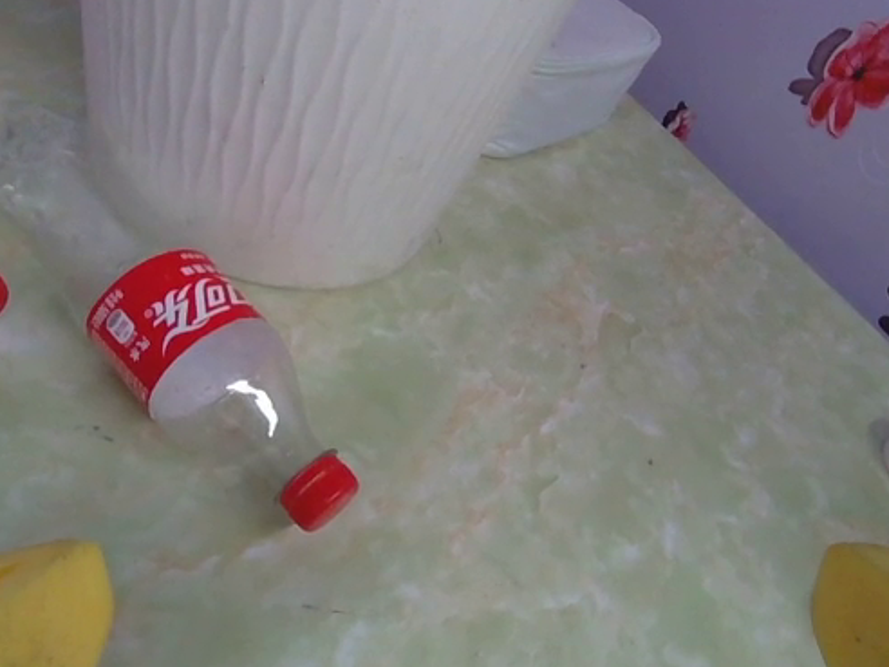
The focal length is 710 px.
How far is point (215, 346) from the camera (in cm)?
28.8
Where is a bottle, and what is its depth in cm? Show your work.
Pixel: (208, 367)
Endpoints: (112, 365), (216, 267)
Size in the image = sqrt((216 - 112)^2 + (365 - 267)^2) = 143 px
True size ≈ 5.9 cm
Distance from the camera = focal length * true size / size in the image = 710 * 5.9 / 143 = 29.3 cm
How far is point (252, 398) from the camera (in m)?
0.29
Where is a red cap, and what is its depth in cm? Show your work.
Pixel: (326, 485)
Endpoints: (292, 516), (347, 467)
Size in the image = sqrt((347 - 292)^2 + (516 - 467)^2) = 74 px
True size ≈ 2.8 cm
Distance from the camera = focal length * true size / size in the image = 710 * 2.8 / 74 = 26.9 cm
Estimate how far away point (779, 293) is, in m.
0.60
